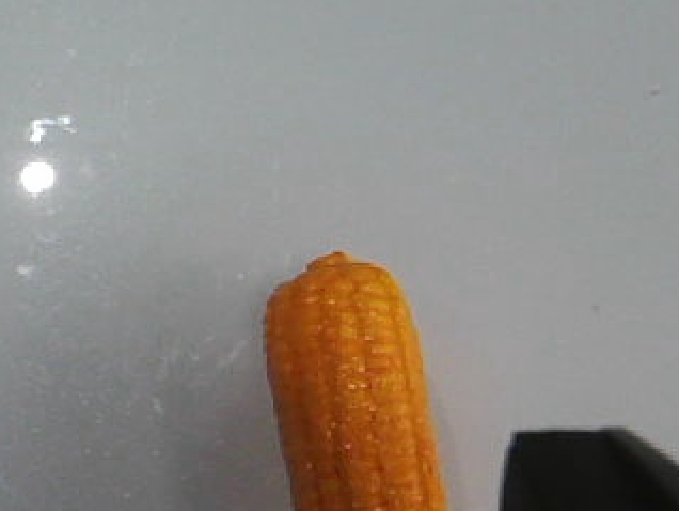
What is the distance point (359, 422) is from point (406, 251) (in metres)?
0.087

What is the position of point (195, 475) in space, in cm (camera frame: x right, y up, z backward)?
(-4.4, -6.7, -31.8)

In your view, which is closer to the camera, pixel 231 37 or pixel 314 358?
pixel 314 358

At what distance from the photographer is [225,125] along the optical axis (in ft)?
1.213

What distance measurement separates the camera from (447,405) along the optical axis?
33.1 centimetres

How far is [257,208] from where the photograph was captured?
356mm

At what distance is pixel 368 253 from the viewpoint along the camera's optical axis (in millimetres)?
351

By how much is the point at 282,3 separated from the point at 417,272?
0.119 meters

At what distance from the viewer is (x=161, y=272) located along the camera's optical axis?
345 millimetres

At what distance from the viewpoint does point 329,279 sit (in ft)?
0.984

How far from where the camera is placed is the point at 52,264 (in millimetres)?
345

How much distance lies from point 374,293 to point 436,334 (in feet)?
0.162

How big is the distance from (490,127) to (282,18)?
8.6 centimetres

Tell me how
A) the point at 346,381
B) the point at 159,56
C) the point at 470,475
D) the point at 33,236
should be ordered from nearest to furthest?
the point at 346,381 → the point at 470,475 → the point at 33,236 → the point at 159,56

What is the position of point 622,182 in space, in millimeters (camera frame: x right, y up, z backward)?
(93, 24, -365)

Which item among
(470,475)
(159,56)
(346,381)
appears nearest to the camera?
(346,381)

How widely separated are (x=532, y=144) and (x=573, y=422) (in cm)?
9.7

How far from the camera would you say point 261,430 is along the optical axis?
1.066 ft

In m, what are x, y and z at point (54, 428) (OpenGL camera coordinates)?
(-0.089, -0.054, -0.322)

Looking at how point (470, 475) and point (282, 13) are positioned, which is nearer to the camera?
point (470, 475)

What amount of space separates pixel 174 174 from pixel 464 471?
13.7 cm

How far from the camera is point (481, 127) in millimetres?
372

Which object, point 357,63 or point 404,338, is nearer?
point 404,338
